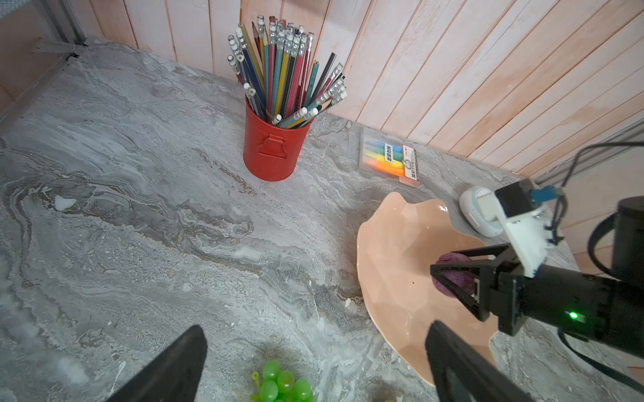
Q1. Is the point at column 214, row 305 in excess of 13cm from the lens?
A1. yep

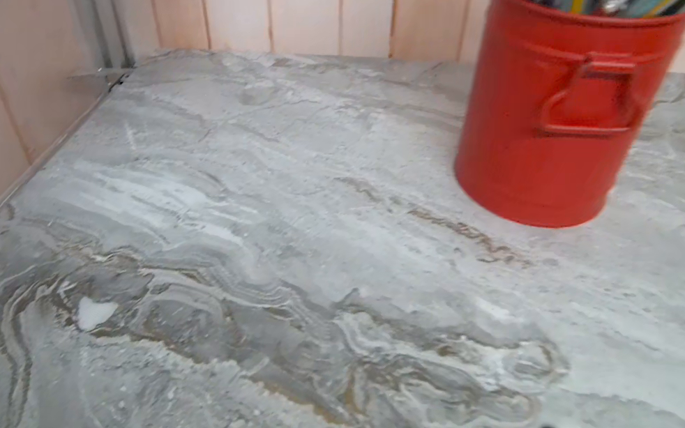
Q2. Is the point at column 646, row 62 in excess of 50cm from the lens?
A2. nope

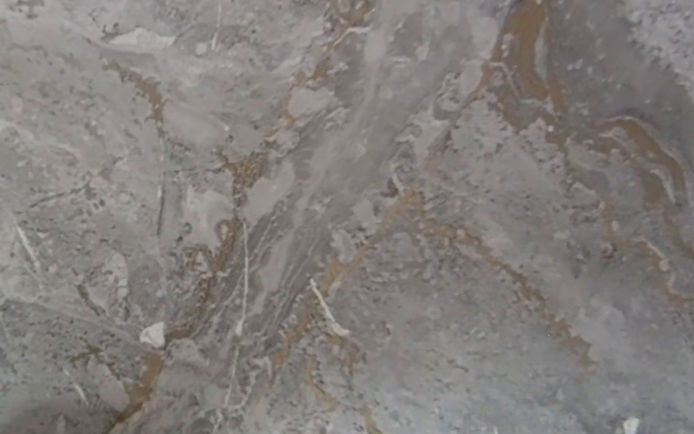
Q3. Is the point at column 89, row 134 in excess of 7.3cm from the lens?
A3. yep

